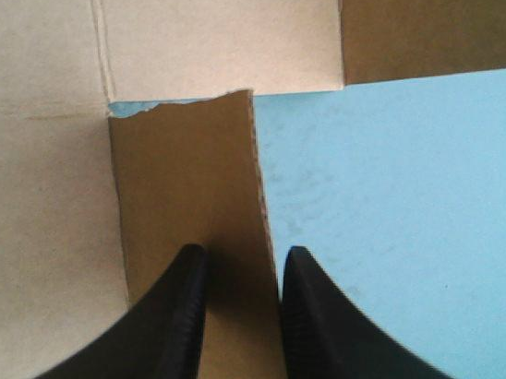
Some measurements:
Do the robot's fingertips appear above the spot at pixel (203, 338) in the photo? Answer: Yes.
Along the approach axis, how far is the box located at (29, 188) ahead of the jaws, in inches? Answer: 1.4 inches ahead.
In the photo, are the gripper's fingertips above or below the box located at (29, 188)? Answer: The gripper's fingertips appear below the box located at (29, 188) in the photo.
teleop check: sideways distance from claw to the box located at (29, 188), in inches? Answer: About 2.8 inches to the left, I think.
